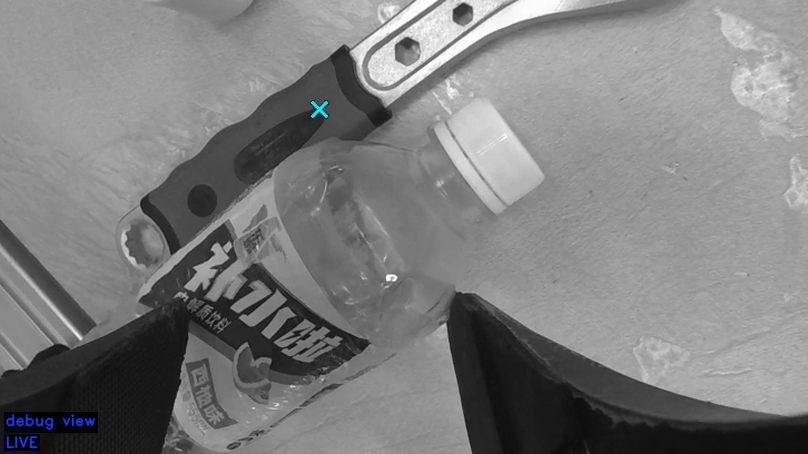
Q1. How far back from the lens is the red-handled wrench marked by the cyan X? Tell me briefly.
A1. Approximately 16.7 cm.

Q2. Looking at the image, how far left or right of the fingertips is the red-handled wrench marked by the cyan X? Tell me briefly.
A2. About 0.4 cm to the left.

